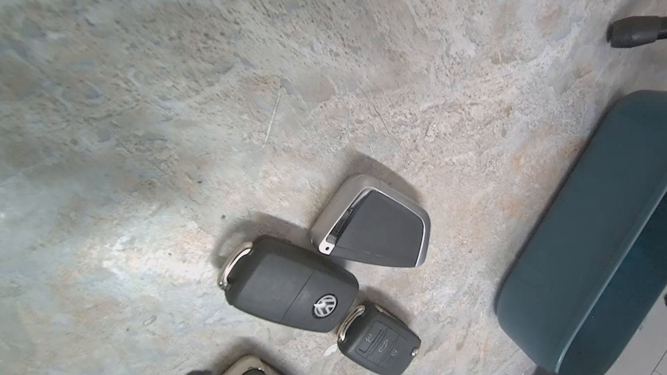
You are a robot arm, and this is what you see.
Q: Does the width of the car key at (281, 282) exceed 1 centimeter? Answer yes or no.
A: Yes
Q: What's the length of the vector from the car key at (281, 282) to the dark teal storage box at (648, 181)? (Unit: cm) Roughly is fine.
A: 24
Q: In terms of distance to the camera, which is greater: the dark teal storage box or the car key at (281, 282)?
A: dark teal storage box
